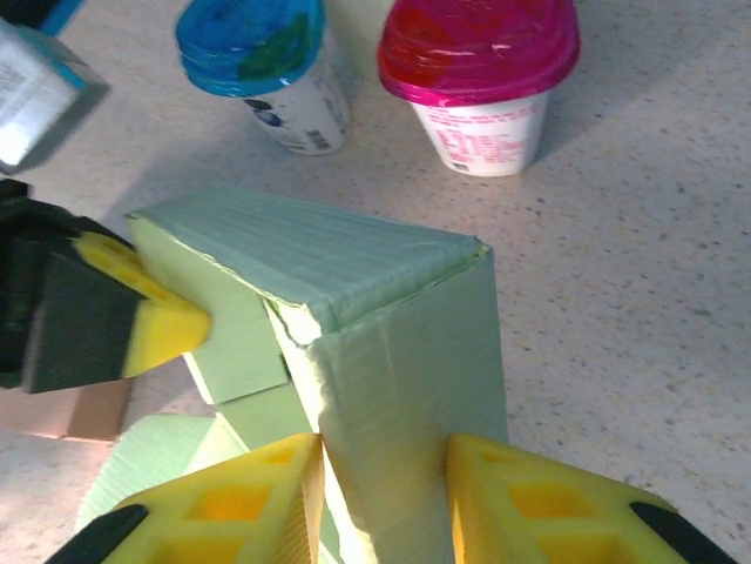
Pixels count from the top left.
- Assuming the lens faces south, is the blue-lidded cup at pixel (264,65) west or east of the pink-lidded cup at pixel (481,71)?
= east
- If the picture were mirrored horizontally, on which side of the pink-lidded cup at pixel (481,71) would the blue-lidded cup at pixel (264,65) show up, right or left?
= right
